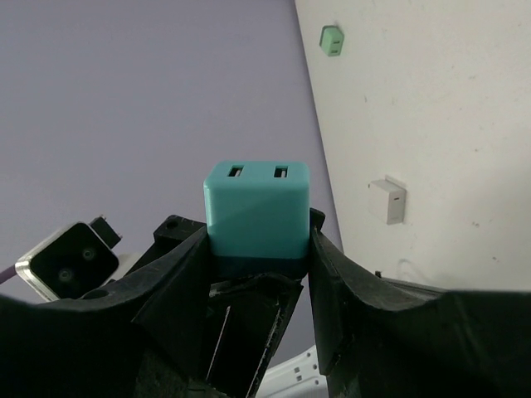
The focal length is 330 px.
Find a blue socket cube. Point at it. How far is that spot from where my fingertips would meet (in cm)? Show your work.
Where the fingertips would meet: pixel (260, 237), depth ≈ 14.9 cm
Blue socket cube: pixel (257, 201), depth ≈ 12.1 cm
Forward = object depth − fingertip depth = 12.1 − 14.9 = -2.8 cm
Right of the fingertips ≈ 0.0 cm
Down from the fingertips ≈ -1.7 cm
Distance = √(forward² + right² + down²) = √((-2.8)² + 0.0² + (-1.7)²) = 3.3 cm
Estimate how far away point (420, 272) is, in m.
0.481
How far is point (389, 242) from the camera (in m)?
0.552
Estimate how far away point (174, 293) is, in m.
0.087
